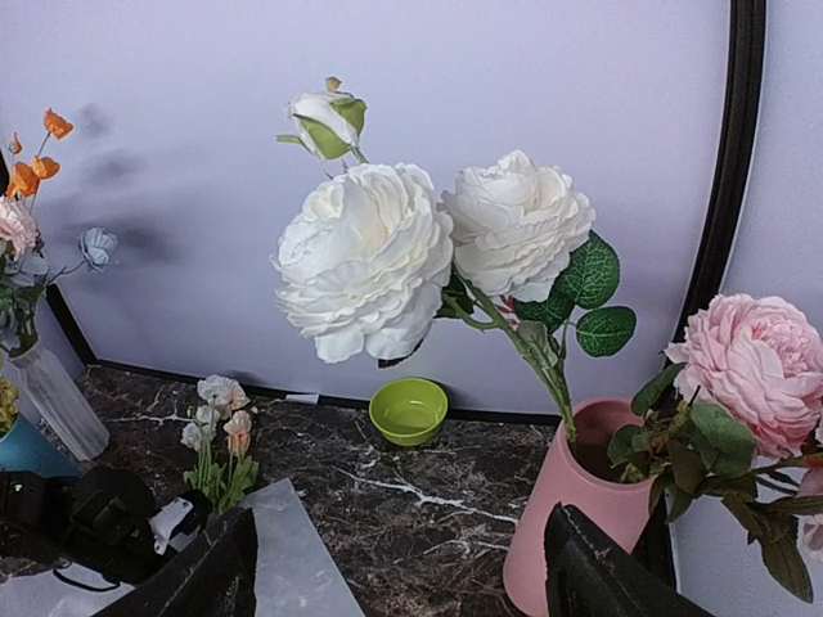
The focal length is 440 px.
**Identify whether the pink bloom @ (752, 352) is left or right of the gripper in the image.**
Right!

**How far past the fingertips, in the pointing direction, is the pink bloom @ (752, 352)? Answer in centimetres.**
4.0 cm ahead.

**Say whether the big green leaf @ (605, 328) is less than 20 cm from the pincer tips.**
Yes.

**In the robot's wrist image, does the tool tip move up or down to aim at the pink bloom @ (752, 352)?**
Up, as the camera sees it.

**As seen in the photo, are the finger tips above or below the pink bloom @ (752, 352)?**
In the photo, the finger tips are below the pink bloom @ (752, 352).

